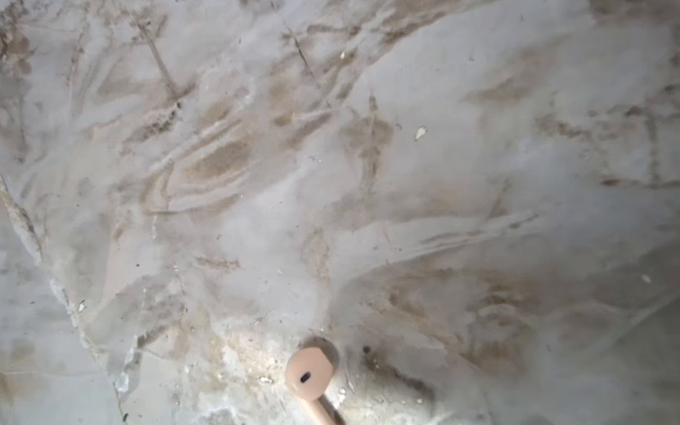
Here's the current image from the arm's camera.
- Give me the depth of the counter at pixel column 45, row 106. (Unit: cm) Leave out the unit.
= 15.9
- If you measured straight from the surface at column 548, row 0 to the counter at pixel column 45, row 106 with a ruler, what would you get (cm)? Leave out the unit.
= 19.5
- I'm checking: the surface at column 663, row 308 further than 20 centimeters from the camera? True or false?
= false
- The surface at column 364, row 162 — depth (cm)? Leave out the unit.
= 13.1
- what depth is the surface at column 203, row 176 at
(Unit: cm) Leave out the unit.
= 14.4
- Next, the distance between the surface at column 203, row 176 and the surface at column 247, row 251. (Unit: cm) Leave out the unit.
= 3.2
